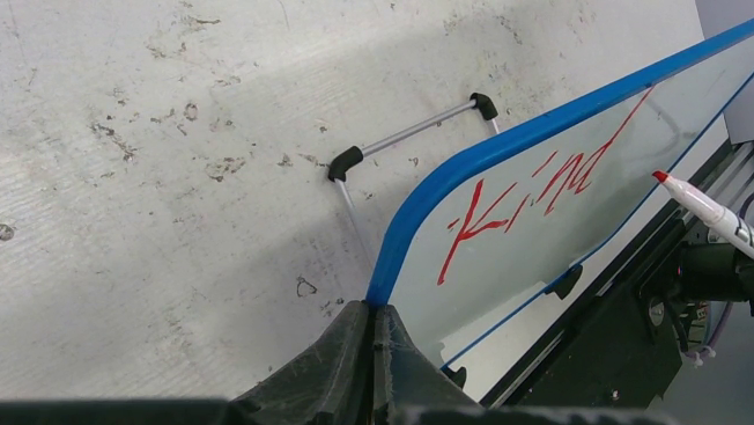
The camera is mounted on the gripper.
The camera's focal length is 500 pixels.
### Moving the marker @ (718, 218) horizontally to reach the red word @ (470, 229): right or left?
left

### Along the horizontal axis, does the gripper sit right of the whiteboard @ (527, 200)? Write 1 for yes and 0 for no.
0

